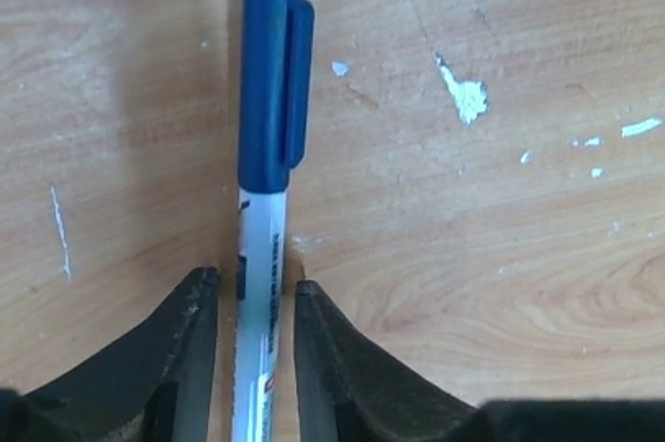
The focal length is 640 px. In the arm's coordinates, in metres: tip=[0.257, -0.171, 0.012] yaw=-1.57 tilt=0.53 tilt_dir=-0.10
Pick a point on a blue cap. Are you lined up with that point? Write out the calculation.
Blue cap: pixel (275, 13)
Going straight down, the gripper lands at: (252, 288)
Error right in the picture ~ 0.003 m
Error up in the picture ~ 0.061 m
Picture right, in the arm's axes = (cos(yaw), sin(yaw)) = (cos(-1.57), sin(-1.57)) = (0.001, -1.000)
Picture up, in the arm's axes = (-sin(yaw), cos(yaw)) = (1.000, 0.001)
Move = error right * picture right + error up * picture up = 0.003 * (0.001, -1.000) + 0.061 * (1.000, 0.001) = (0.061, -0.003) m
New position = tip + move = (0.257, -0.171) + (0.061, -0.003) = (0.318, -0.174) m
Distance to move = sqrt(0.061**2 + (-0.003)**2) = 0.061 m
Lined up (within 0.02 m)? 0.061 >= 0.02, so no
